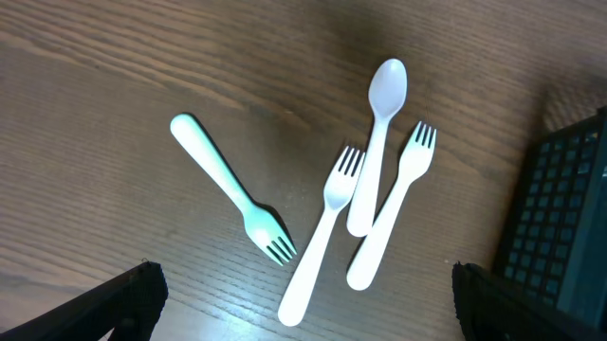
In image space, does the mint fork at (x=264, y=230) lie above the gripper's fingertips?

Yes

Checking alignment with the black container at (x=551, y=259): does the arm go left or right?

Right

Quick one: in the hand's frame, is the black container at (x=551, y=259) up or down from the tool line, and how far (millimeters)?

Down: 76 mm

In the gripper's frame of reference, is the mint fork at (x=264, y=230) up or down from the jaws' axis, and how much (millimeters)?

Down: 86 mm

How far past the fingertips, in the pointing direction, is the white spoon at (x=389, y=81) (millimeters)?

207 mm

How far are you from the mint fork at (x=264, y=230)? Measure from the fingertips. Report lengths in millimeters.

167 mm

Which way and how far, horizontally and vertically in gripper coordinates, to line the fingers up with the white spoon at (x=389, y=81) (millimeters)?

Right: 74 mm and up: 23 mm

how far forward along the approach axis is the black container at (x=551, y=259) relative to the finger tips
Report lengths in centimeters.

9.3 cm

